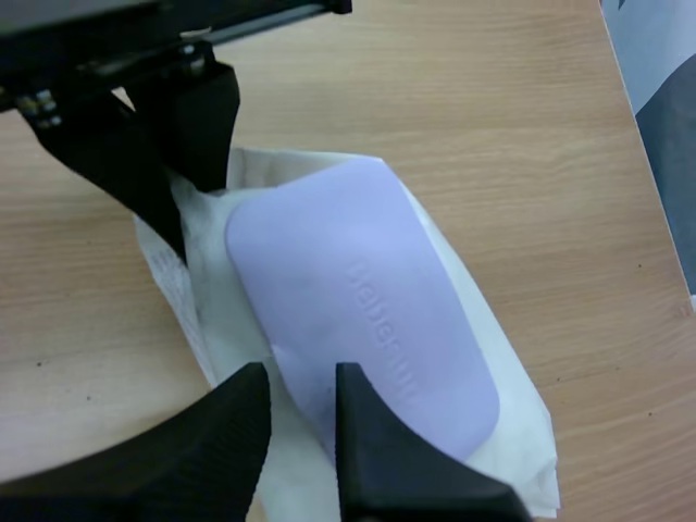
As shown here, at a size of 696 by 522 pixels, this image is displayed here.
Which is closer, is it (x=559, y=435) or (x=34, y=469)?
(x=34, y=469)

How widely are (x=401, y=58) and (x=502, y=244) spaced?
5.25 inches

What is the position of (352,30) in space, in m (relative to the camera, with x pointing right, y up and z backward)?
(0.001, 0.146, -0.261)

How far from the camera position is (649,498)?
24.4 cm

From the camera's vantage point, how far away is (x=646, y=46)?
313 millimetres

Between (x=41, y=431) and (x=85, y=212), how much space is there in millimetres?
99

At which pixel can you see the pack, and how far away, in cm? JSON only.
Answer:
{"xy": [218, 317], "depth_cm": 12.9}

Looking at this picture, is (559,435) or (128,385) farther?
(559,435)

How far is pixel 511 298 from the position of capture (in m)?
0.249

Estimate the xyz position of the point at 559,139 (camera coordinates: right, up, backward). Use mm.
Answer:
(142, 86, -285)

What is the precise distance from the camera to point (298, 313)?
0.125 m

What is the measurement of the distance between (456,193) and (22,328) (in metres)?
0.232

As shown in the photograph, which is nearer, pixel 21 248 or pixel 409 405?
pixel 409 405

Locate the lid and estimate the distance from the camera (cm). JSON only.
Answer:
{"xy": [370, 306], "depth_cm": 13.6}

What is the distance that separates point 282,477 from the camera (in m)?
0.131

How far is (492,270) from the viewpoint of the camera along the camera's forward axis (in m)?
0.250

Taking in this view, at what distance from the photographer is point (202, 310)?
0.131 meters

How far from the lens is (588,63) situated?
1.008ft

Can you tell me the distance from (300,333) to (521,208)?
7.66 inches
